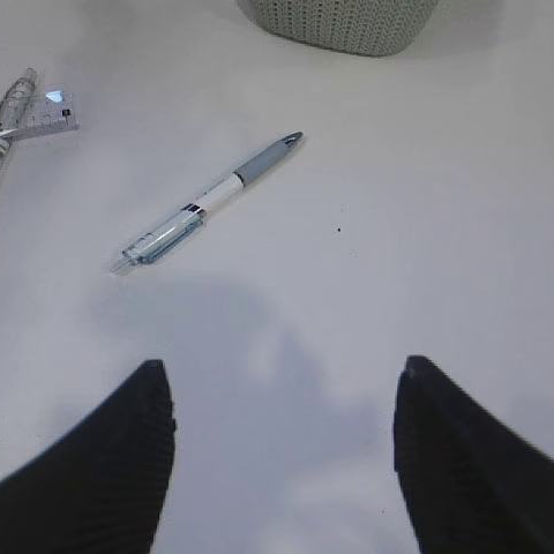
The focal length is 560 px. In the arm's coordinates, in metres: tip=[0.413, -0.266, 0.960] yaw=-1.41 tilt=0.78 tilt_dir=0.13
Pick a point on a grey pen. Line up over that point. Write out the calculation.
Grey pen: pixel (150, 247)
Where the gripper would land: (263, 425)
Offset right in the image ~ -0.065 m
Offset up in the image ~ 0.099 m
Image right, in the arm's axes = (cos(yaw), sin(yaw)) = (cos(-1.41), sin(-1.41)) = (0.160, -0.987)
Image up, in the arm's axes = (-sin(yaw), cos(yaw)) = (0.987, 0.160)
Move = offset right * image right + offset up * image up = -0.065 * (0.160, -0.987) + 0.099 * (0.987, 0.160) = (0.087, 0.080) m
Target = tip + move = (0.413, -0.266) + (0.087, 0.080) = (0.500, -0.186) m
Distance to move = sqrt(0.087**2 + 0.080**2) = 0.118 m
Lined up before moving (within 0.02 m)? 0.118 >= 0.02, so no
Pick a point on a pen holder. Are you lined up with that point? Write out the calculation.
Pen holder: pixel (368, 28)
Where the gripper would land: (263, 425)
Offset right in the image ~ 0.069 m
Offset up in the image ~ 0.253 m
Image right, in the arm's axes = (cos(yaw), sin(yaw)) = (cos(-1.41), sin(-1.41)) = (0.160, -0.987)
Image up, in the arm's axes = (-sin(yaw), cos(yaw)) = (0.987, 0.160)
Move = offset right * image right + offset up * image up = 0.069 * (0.160, -0.987) + 0.253 * (0.987, 0.160) = (0.261, -0.028) m
Target = tip + move = (0.413, -0.266) + (0.261, -0.028) = (0.674, -0.294) m
Distance to move = sqrt(0.261**2 + (-0.028)**2) = 0.262 m
Lined up (within 0.02 m)? 0.262 >= 0.02, so no
